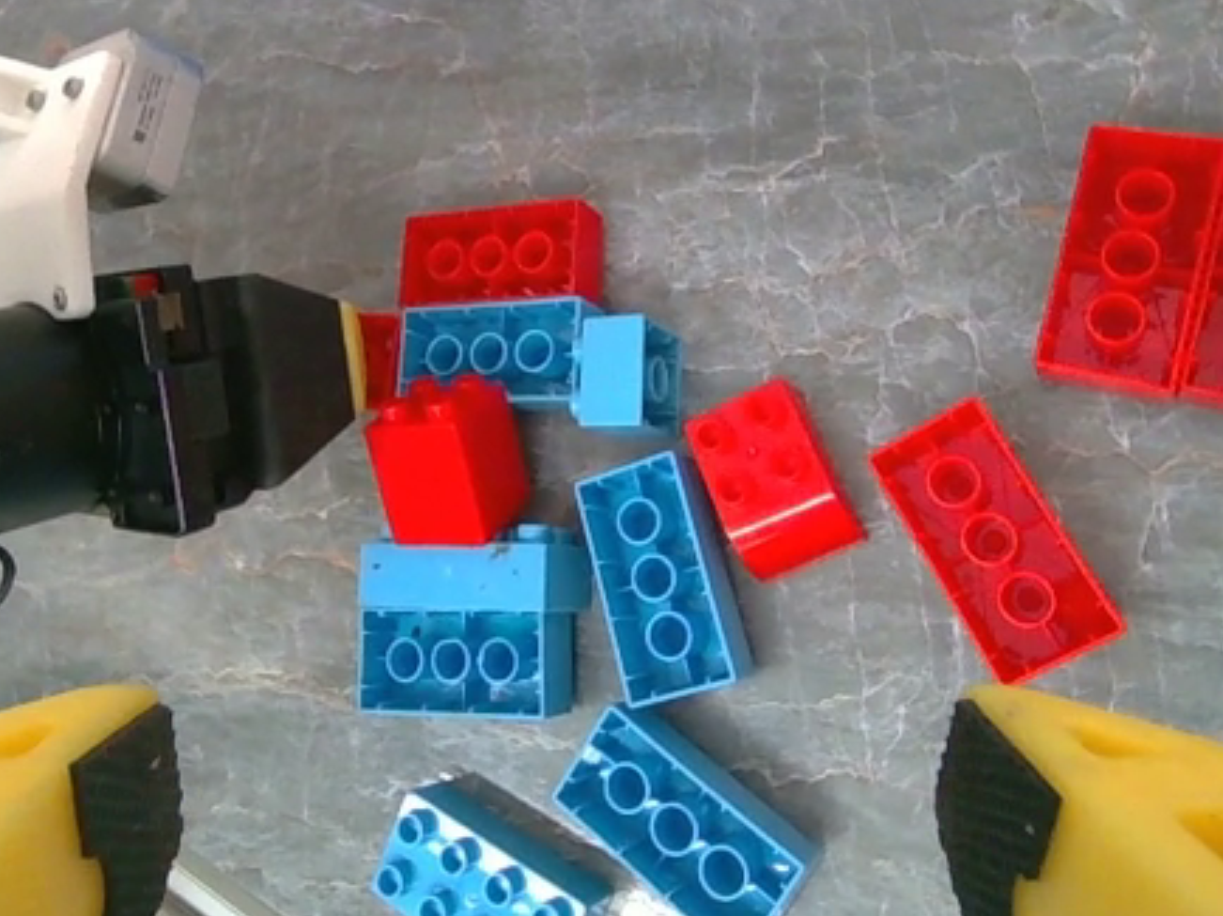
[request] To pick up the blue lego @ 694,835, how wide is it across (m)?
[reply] Around 0.036 metres.
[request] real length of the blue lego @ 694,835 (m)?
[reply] Around 0.065 metres.
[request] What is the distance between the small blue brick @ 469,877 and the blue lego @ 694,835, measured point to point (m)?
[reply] Around 0.071 metres.
